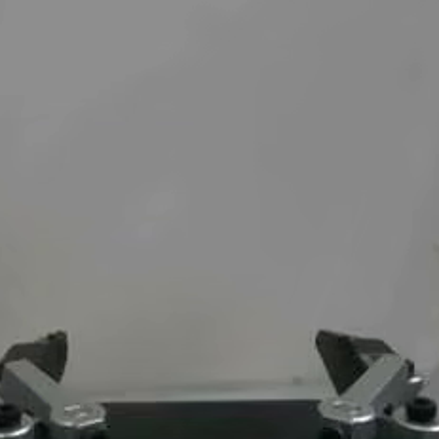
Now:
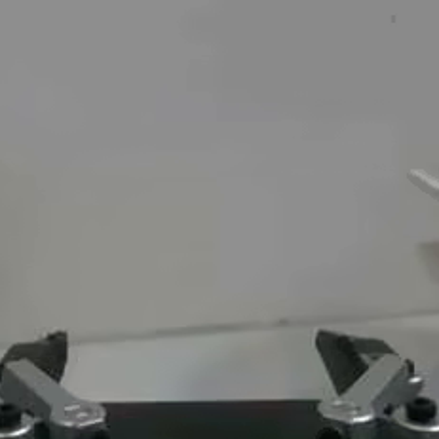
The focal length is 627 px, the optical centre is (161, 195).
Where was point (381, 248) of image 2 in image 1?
[400, 308]
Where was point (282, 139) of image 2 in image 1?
[301, 195]
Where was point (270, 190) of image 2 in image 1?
[288, 247]
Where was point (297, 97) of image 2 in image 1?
[317, 154]
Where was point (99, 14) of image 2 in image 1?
[120, 65]
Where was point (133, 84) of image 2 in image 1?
[152, 136]
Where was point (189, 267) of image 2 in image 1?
[202, 322]
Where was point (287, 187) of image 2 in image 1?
[305, 243]
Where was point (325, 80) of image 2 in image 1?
[346, 137]
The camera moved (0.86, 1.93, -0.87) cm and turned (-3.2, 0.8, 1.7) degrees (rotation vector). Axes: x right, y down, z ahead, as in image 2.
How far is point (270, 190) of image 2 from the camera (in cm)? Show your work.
Same point in image 1: (288, 247)
Lens distortion: small
Without the rotation = (288, 247) rotated by (3.2, -0.8, -1.7) degrees = (280, 208)
Shift in y = 208 - 190 = 18 px
Pixels from centre = 208 - 195 = 13 px
Depth = (focal length * move down - pixels from centre * move ahead) / shift = (627 * 1.93 - 13 * (-0.87)) / 18 = (1210.11 - (-11.31)) / 18 = 1221.42 / 18 = 67.9 cm
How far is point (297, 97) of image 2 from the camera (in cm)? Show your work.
Same point in image 1: (317, 154)
Lens distortion: small
Without the rotation = (317, 154) rotated by (3.2, -0.8, -1.7) degrees = (307, 114)
Shift in y = 114 - 97 = 17 px
Pixels from centre = 114 - 195 = -81 px
Depth = (focal length * move down - pixels from centre * move ahead) / shift = (627 * 1.93 - (-81) * (-0.87)) / 17 = (1210.11 - 70.47) / 17 = 1139.64 / 17 = 67.0 cm
